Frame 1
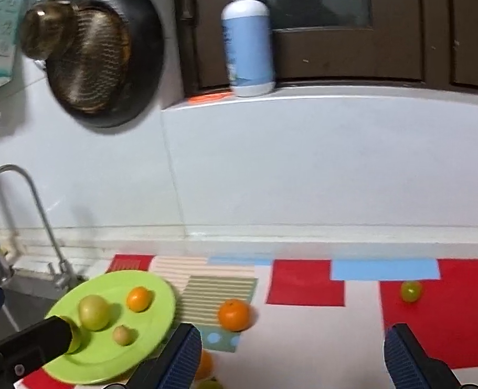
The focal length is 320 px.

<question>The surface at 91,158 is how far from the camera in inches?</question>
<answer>Around 20.3 inches</answer>
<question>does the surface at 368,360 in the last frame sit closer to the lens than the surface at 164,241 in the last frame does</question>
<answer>Yes</answer>
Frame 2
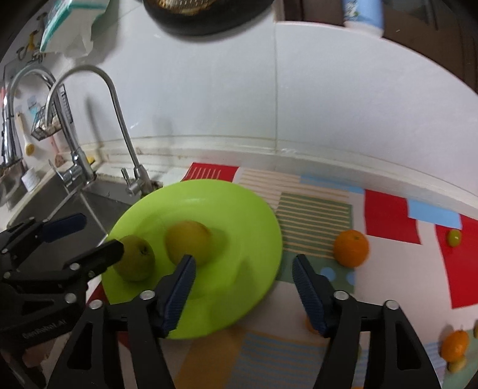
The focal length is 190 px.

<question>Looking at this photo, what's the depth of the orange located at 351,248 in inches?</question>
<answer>Around 6.3 inches</answer>
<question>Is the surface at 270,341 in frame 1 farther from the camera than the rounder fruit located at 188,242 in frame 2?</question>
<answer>Yes</answer>
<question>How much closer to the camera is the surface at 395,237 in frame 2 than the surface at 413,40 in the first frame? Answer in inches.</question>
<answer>7.4 inches</answer>
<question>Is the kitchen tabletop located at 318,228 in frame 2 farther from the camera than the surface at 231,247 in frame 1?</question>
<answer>No</answer>
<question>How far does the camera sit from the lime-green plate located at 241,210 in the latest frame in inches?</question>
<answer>Around 9.3 inches</answer>
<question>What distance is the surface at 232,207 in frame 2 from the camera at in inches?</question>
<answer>Around 9.5 inches</answer>
